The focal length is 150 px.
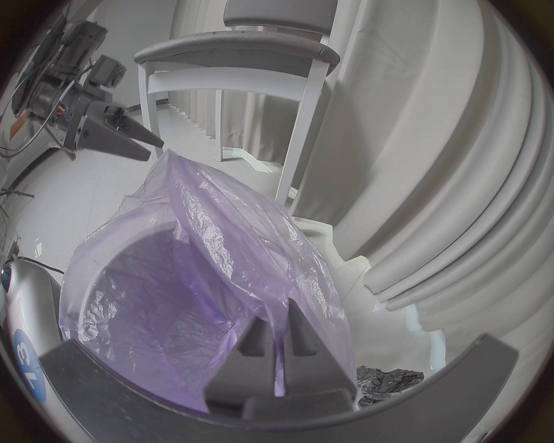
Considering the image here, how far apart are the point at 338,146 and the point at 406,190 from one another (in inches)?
7.10

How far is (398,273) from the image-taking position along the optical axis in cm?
27.7

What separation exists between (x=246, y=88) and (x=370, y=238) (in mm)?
389

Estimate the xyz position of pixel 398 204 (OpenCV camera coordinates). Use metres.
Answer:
(0.235, -0.034, 0.240)

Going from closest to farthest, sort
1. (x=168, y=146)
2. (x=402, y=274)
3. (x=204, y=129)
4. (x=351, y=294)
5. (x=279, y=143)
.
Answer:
(x=402, y=274) < (x=351, y=294) < (x=279, y=143) < (x=168, y=146) < (x=204, y=129)

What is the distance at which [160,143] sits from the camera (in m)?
0.18

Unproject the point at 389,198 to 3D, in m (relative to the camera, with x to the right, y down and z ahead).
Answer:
(0.229, -0.047, 0.260)

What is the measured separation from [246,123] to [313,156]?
1.665 feet

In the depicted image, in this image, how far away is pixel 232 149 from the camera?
2.514 ft

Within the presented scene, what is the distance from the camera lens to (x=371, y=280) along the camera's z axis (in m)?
0.34

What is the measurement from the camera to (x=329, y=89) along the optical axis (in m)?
0.24

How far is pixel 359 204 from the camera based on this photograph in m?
0.36

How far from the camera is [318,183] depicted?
0.40 meters

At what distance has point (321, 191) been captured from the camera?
1.361 ft

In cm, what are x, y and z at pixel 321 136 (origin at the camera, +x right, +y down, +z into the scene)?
(10.2, -19.7, 30.8)

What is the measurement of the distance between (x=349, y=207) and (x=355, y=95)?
284 millimetres

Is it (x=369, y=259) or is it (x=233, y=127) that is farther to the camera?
(x=233, y=127)

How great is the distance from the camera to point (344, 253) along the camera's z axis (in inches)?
15.47

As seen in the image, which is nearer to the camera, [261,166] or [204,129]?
[261,166]

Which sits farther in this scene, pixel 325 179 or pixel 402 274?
pixel 325 179

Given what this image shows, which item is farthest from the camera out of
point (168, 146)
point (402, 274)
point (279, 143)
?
point (168, 146)

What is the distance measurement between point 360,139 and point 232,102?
0.63 meters

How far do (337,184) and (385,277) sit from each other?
0.897ft
